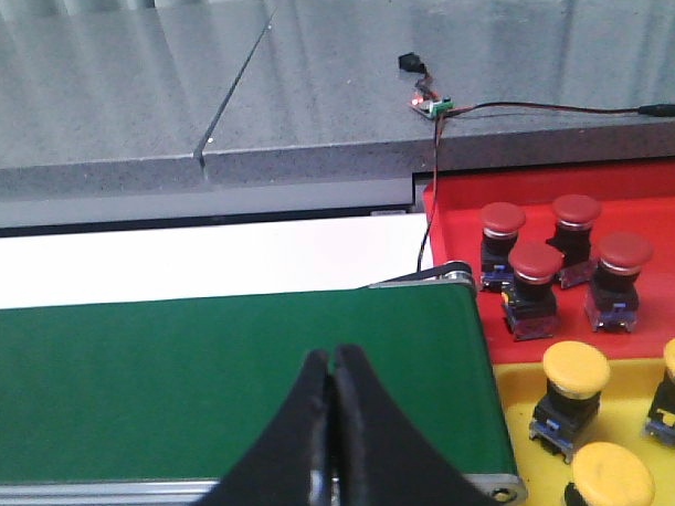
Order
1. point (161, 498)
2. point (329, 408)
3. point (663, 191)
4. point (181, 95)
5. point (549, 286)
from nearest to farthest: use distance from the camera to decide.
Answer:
point (329, 408) → point (161, 498) → point (549, 286) → point (663, 191) → point (181, 95)

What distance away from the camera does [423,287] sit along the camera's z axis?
16.06 inches

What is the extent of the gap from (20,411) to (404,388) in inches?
9.96

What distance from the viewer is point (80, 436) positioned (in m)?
0.340

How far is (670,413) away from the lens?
1.134ft

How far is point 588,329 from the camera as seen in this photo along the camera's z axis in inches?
17.57

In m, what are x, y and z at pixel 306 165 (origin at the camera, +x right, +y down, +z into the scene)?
(-0.032, -0.091, 0.561)

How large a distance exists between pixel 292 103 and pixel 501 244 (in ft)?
1.020

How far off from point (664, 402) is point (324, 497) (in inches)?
14.09

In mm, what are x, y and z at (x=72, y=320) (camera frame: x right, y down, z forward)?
(-206, 53, 422)

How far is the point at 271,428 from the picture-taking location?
0.082m

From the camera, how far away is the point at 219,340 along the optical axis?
0.389m

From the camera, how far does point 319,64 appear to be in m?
0.732

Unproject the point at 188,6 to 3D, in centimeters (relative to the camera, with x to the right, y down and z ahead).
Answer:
(-29.0, -48.0, 105.1)

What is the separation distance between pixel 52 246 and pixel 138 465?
39.8 centimetres

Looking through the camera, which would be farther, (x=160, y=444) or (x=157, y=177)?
(x=157, y=177)

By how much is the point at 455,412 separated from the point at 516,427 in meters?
0.089

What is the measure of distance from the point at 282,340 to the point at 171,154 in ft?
0.910

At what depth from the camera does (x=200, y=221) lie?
2.080 feet

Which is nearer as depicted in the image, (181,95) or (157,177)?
(157,177)

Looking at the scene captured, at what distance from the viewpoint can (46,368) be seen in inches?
15.29

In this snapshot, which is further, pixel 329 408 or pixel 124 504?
pixel 124 504

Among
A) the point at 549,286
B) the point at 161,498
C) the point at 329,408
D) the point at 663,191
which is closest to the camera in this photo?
the point at 329,408
